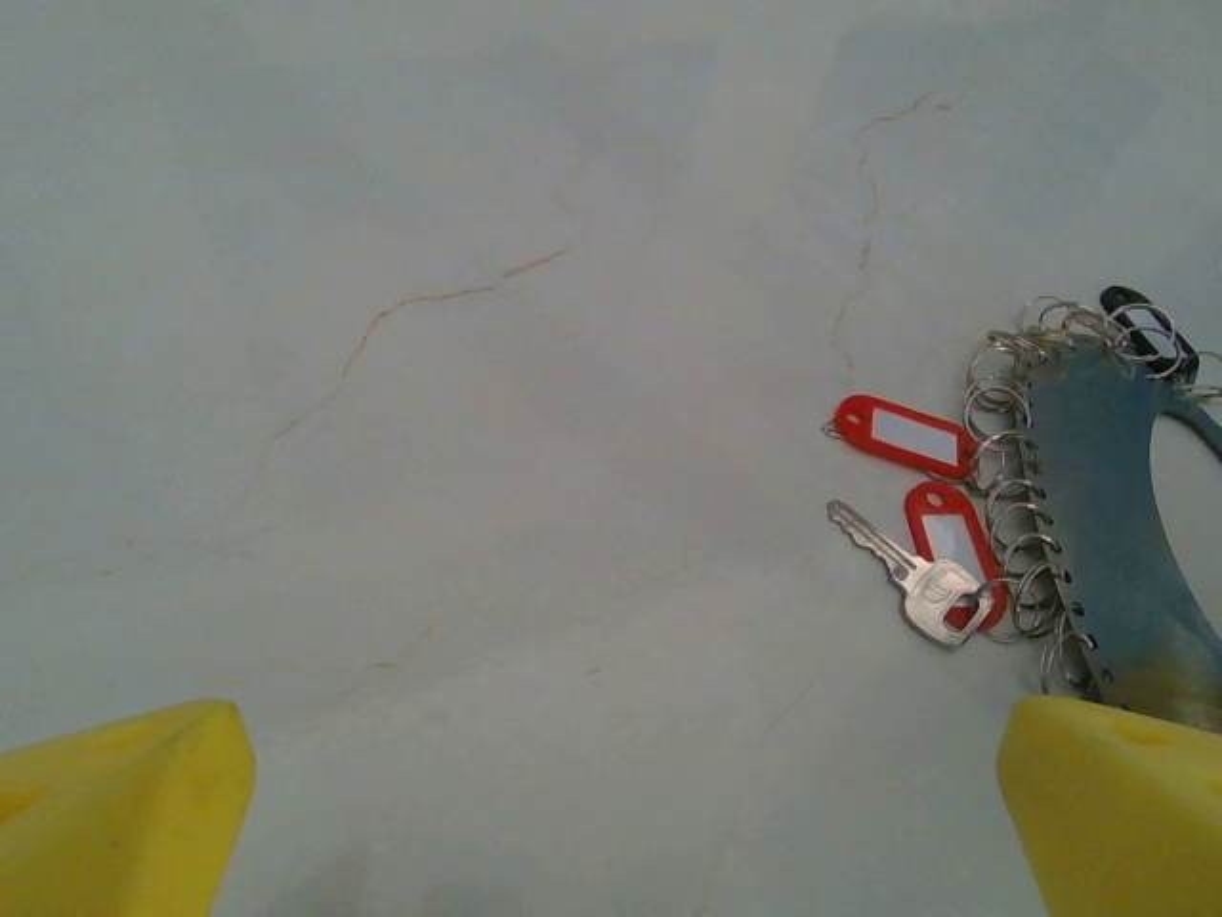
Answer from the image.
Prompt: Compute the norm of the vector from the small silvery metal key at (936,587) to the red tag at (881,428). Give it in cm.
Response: 5.5

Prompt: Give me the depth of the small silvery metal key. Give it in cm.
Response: 21.9

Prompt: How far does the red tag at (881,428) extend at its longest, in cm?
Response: 4.7

